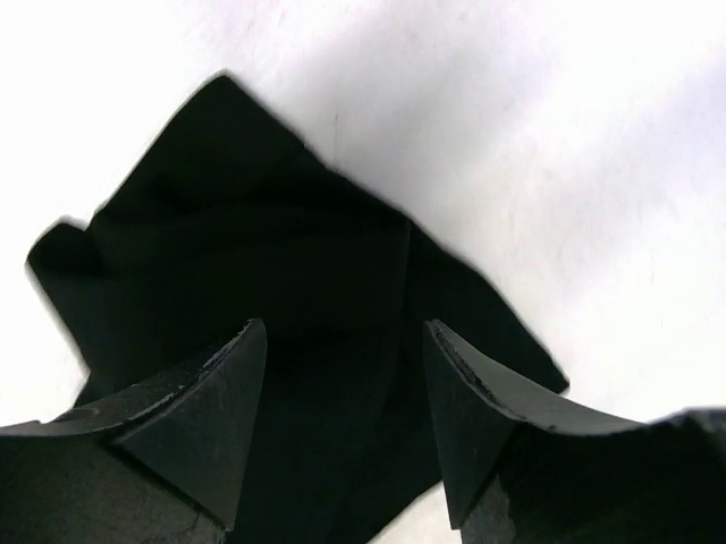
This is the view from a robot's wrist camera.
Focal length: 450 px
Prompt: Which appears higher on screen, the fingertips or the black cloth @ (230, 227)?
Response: The black cloth @ (230, 227)

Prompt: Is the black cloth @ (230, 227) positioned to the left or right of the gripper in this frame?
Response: Left

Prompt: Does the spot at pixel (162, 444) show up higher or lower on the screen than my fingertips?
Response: Lower

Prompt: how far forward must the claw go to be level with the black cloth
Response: 3cm

